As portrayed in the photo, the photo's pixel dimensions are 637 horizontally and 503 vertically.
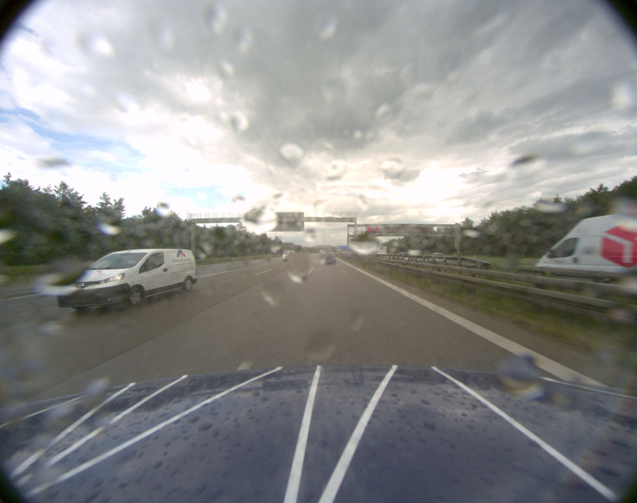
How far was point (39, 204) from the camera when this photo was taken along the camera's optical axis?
23.3 m

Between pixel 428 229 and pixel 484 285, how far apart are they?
51.3 m

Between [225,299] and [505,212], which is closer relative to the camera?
[225,299]

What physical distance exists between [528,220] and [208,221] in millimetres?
71022

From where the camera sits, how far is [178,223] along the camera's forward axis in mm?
45927

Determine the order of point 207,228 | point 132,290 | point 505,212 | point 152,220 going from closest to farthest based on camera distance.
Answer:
point 132,290 → point 152,220 → point 505,212 → point 207,228

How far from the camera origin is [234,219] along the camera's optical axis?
40511 millimetres

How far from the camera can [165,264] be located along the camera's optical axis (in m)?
8.23

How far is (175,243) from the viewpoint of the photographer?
4187 cm

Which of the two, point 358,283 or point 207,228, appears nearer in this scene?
point 358,283

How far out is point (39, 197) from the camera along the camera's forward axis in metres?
23.7

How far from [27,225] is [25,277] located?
659 inches

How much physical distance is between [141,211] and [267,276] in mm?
43488

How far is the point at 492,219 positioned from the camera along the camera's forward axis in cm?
6948

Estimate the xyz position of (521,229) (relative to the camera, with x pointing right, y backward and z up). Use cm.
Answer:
(5004, -5537, 612)

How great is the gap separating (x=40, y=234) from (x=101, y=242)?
4.72 metres

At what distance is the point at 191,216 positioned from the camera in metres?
41.4

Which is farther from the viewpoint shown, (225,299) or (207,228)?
(207,228)

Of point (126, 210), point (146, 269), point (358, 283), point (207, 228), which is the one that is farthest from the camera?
point (207, 228)

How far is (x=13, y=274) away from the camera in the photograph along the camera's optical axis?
17.6 m

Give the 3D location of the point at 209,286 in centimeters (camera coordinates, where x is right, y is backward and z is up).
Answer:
(-586, -1186, -169)

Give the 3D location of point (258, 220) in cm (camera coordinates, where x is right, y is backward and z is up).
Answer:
(-1103, -4033, 599)

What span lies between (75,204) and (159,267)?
36.9m
